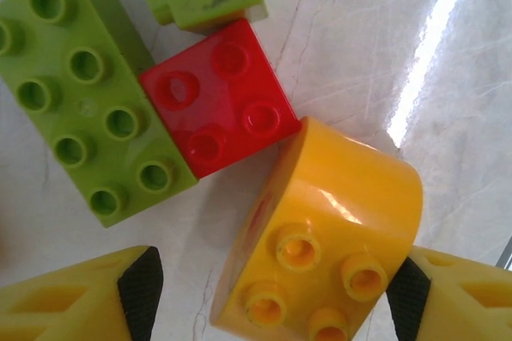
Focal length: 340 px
If you cut out the red brick at pixel (x=219, y=96) and the long green brick at pixel (x=82, y=92) and pasted them in a row reversing their left-to-right order, which would be leftmost, the long green brick at pixel (x=82, y=92) or the red brick at pixel (x=219, y=96)?
the red brick
Sweeping the gripper from the image's right edge toward its left edge, which object does it meet first, the yellow brick at pixel (x=318, y=238) or the long green brick at pixel (x=82, y=92)?
the yellow brick
After img = np.flipud(img), which side of the yellow brick at pixel (x=318, y=238) is the red brick at pixel (x=219, y=96) on, right or left?
left
